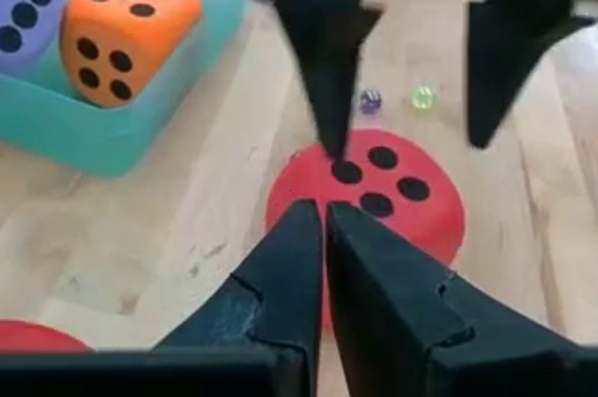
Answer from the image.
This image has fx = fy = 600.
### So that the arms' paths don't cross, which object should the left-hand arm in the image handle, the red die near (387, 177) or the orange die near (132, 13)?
the orange die

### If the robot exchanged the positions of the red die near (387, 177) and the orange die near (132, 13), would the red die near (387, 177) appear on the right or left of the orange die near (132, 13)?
left

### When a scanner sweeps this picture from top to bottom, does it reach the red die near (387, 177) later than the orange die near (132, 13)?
yes

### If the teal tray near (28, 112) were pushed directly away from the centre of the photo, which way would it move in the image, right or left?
left

